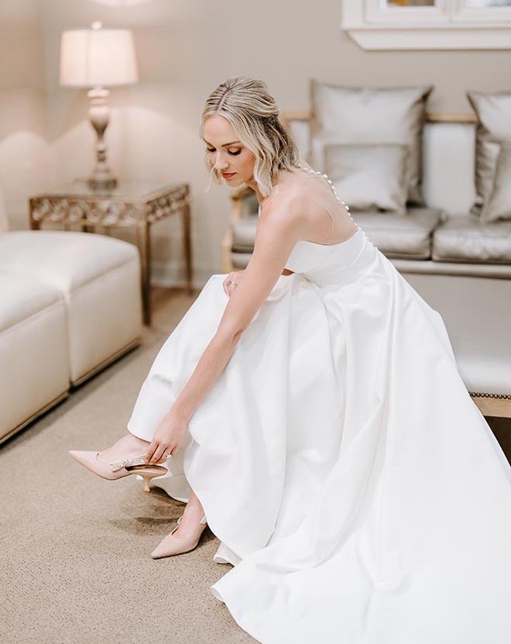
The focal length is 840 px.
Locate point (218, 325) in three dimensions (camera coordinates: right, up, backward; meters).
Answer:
(-0.09, -0.01, -2.12)

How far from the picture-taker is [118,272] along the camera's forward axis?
11.2 feet

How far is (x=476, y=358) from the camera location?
232 cm

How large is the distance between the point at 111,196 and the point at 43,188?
867mm

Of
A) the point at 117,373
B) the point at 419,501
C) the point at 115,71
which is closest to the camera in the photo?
the point at 419,501

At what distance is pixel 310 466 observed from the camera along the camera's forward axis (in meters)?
2.10

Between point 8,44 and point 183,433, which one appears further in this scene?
point 8,44

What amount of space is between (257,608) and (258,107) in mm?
1142

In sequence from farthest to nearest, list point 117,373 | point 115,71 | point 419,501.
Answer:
point 115,71, point 117,373, point 419,501

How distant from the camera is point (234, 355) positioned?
6.83ft

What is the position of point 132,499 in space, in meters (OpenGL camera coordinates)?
(-0.36, -0.51, -2.43)

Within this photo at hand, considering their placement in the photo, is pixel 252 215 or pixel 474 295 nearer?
pixel 474 295

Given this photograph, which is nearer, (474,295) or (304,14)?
(474,295)

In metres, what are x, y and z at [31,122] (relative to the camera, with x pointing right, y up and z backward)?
(-1.19, 1.06, -4.48)

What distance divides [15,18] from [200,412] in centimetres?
298

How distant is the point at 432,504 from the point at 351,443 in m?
0.23

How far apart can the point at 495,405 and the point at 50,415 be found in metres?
1.55

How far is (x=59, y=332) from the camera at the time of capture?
9.78 feet

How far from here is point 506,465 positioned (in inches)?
79.0

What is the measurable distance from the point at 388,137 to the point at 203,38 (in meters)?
1.13

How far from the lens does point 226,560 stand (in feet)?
6.86

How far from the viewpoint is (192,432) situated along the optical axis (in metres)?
2.06

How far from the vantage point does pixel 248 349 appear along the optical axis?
211 centimetres
